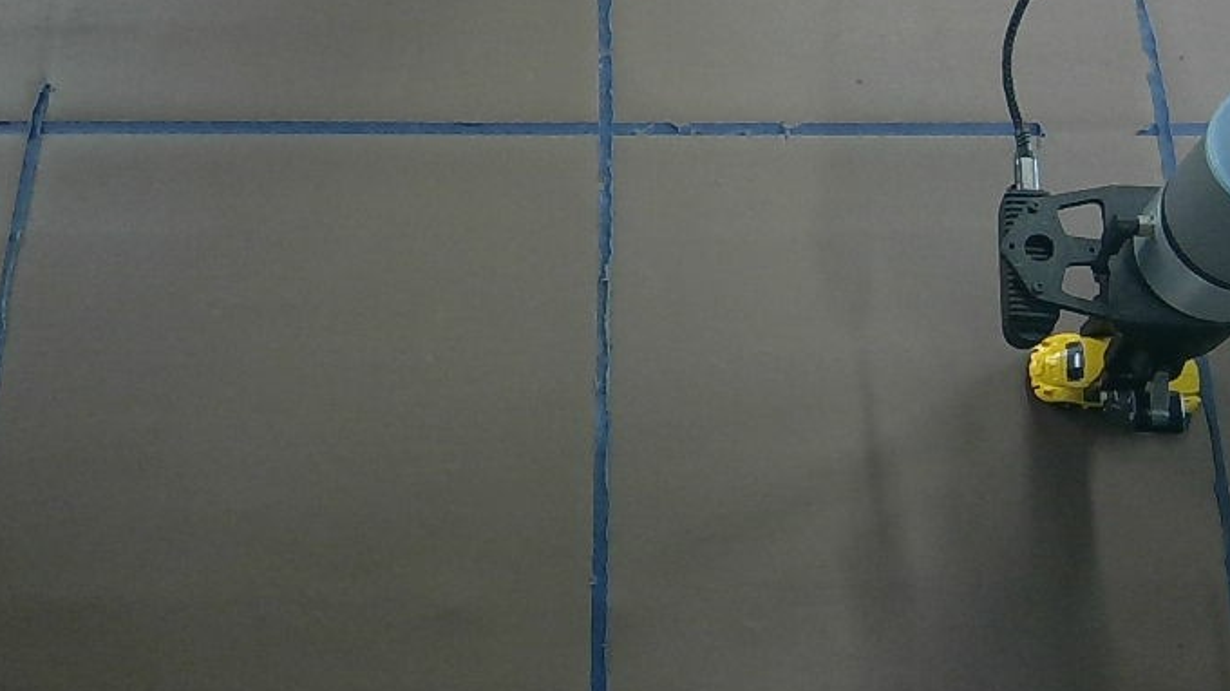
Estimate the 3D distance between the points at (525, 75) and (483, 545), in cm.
33.6
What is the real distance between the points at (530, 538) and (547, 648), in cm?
6.8
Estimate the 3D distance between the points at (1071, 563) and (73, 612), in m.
0.620
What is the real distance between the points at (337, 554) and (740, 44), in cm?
45.4
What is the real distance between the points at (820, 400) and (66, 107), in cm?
56.7
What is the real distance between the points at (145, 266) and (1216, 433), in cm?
71.8
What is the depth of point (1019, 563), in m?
0.790
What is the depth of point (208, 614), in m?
0.778
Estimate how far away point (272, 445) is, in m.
0.818
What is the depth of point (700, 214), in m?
0.877
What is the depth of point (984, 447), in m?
0.820
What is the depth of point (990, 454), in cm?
81.7
